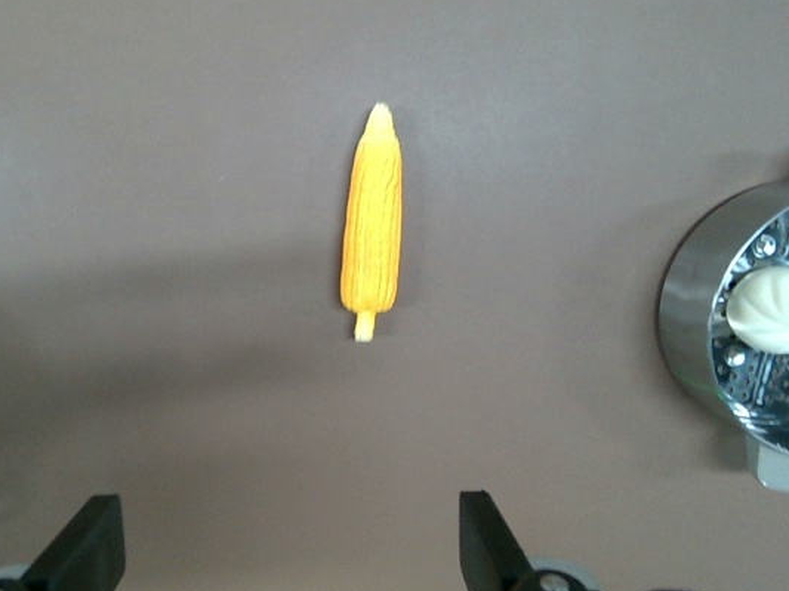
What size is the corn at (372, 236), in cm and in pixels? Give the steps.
Actual size ≈ 21.2 cm
Opposite edges: (364, 341), (383, 102)
Size in the image = √((383 − 364)² + (341 − 102)²) = 240 px
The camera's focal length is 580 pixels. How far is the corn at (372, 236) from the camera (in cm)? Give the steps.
Depth = focal length × actual size ÷ size in the image = 580 × 21.2 ÷ 240 = 51.2 cm
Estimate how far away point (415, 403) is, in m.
0.560
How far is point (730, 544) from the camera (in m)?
0.583
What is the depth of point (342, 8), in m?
0.490
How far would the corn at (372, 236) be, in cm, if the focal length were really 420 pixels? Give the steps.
Depth = focal length × actual size ÷ size in the image = 420 × 21.2 ÷ 240 = 37.1 cm
